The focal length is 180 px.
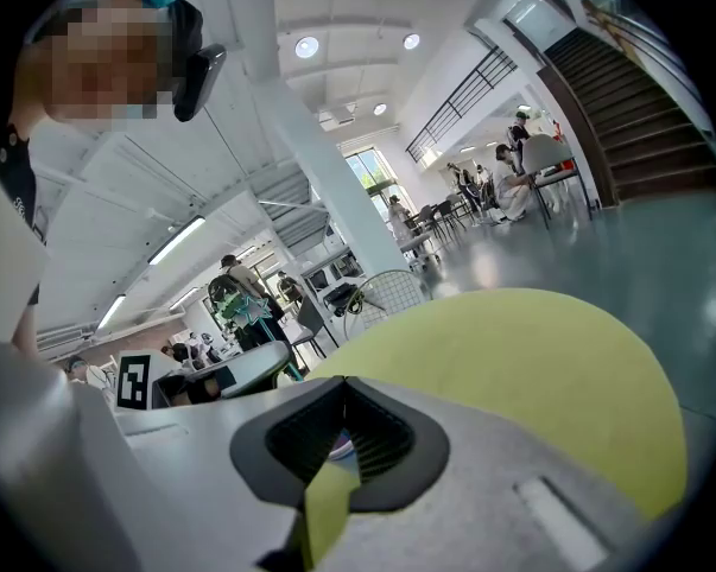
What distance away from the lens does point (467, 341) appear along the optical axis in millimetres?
261

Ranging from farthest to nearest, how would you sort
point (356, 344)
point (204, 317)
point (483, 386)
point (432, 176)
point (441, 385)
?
point (432, 176), point (204, 317), point (356, 344), point (441, 385), point (483, 386)

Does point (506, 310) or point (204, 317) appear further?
point (204, 317)

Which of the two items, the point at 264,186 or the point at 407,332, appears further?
the point at 264,186

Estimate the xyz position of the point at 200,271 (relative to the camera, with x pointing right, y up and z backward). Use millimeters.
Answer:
(-3879, 390, -3524)

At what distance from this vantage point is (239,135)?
149.3 centimetres

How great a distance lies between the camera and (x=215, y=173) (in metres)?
1.77

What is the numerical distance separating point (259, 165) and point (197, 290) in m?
3.97

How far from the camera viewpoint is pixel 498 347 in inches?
8.31

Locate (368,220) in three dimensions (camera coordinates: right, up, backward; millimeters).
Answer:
(70, 419, -1109)

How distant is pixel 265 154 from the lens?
6.803 ft

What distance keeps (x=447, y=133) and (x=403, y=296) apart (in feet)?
21.83

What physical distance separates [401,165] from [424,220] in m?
4.09

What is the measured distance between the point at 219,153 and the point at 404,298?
2616 millimetres

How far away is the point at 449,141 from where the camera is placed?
475.4 cm

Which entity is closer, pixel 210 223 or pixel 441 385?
pixel 441 385

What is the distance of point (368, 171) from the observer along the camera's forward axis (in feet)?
19.72

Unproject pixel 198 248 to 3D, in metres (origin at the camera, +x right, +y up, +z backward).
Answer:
(-3.375, 0.824, -3.003)

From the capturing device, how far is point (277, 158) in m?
2.07

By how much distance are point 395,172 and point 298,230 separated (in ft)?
19.77

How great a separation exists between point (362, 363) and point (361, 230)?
2.961 feet

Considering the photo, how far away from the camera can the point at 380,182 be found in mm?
6099

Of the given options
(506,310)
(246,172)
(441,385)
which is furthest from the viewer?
(246,172)
